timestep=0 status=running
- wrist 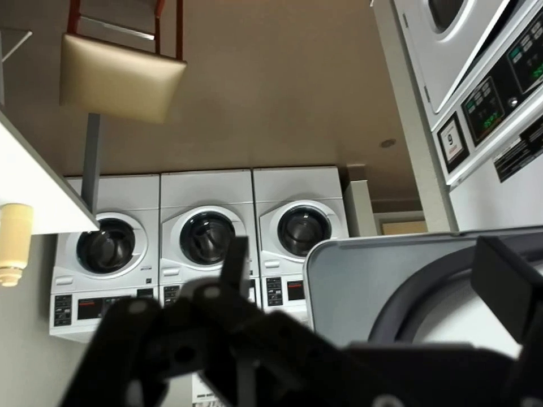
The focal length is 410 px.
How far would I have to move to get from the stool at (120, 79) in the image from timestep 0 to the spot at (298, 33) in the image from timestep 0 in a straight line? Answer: Roughly 3.7 ft in a straight line.
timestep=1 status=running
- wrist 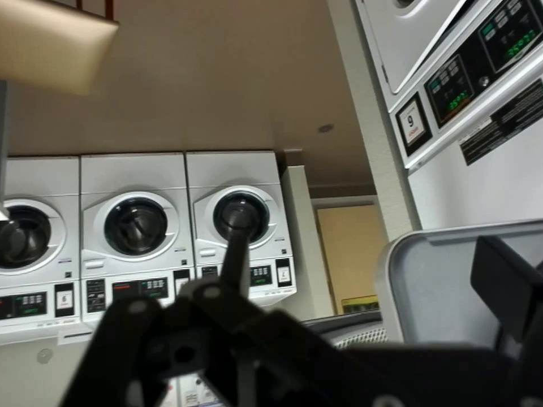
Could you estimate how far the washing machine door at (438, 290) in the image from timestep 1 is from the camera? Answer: The camera is 0.6 ft from the washing machine door at (438, 290) in the image from timestep 1.
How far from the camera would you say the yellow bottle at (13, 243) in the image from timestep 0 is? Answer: Roughly 5.2 ft from the viewpoint.
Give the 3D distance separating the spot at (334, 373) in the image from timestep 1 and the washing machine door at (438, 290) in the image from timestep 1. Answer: They're about 0.4 ft apart.
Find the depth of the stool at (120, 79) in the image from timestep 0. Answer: It's roughly 4.8 ft from the lens.
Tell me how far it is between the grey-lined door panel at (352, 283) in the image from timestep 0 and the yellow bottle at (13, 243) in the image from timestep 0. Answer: 5.4 ft or so.
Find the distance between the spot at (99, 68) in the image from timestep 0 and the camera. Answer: About 4.6 ft.
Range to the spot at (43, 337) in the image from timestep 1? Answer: About 9.9 ft from the camera.
